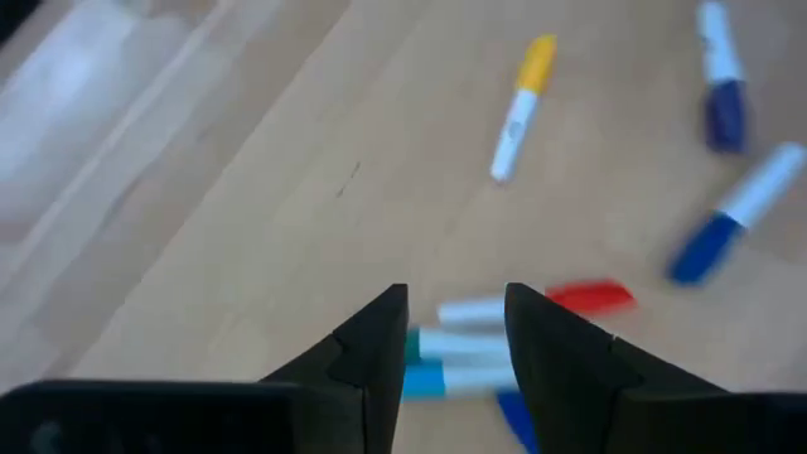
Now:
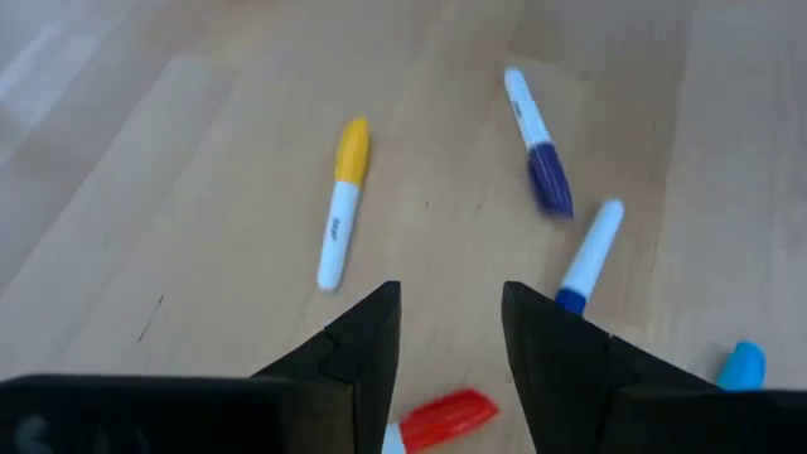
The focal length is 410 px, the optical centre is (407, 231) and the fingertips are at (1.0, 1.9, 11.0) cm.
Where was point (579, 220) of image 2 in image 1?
[749, 157]
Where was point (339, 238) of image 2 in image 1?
[516, 138]
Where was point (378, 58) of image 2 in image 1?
out of view
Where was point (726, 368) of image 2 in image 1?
out of view
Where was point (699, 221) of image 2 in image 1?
out of view
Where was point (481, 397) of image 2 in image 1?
[620, 288]
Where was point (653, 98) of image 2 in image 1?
out of view
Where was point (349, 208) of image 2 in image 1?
[527, 113]
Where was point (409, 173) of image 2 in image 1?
[583, 95]
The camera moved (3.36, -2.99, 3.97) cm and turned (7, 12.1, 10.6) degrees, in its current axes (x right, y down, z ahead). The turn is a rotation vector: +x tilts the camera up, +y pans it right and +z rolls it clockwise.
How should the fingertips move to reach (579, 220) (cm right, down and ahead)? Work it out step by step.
Match in image 1: (749, 157)
Lens distortion: small
With the camera's turn undone = (749, 157) rotated by (-7, -12.1, -10.6) degrees = (606, 169)
Parallax in y = 169 - 220 = -51 px
Pixels from centre = 169 - 231 = -62 px
Depth = (focal length · move down - pixels from centre · move ahead) / parallax = (410 · (-2.99) - (-62) · 3.97) / (-51) = (-1225.9 - (-246.14)) / (-51) = -979.76 / (-51) = 19.2 cm
Right of the camera = (x - centre x) · depth / focal length = (579 - 407) · 19.2 / 410 = 8.1 cm
Down from the camera = (y - centre y) · depth / focal length = (220 - 231) · 19.2 / 410 = -0.5 cm
Offset = (right, down, depth) - fingertips = (8.1, -0.5, 19.2) - (1.0, 1.9, 11.0) = (7.1, -2.4, 8.2) cm
Would the fingertips close on that exact spot? no
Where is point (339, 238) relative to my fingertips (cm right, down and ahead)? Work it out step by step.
Match in image 1: (516, 138)
Lens distortion: small
With the camera's turn undone = (516, 138) rotated by (-7, -12.1, -10.6) degrees = (413, 182)
Parallax in x = 413 - 339 = 74 px
Pixels from centre = 413 - 407 = 6 px
Depth = (focal length · move right - pixels from centre · move ahead) / parallax = (410 · 3.36 - 6 · 3.97) / 74 = (1377.6 - 23.82) / 74 = 1353.78 / 74 = 18.3 cm
Right of the camera = (x - centre x) · depth / focal length = (339 - 407) · 18.3 / 410 = -3.0 cm
Down from the camera = (y - centre y) · depth / focal length = (238 - 231) · 18.3 / 410 = 0.3 cm
Offset = (right, down, depth) - fingertips = (-3.0, 0.3, 18.3) - (1.0, 1.9, 11.0) = (-4.0, -1.6, 7.3) cm
Would the fingertips close on that exact spot? no
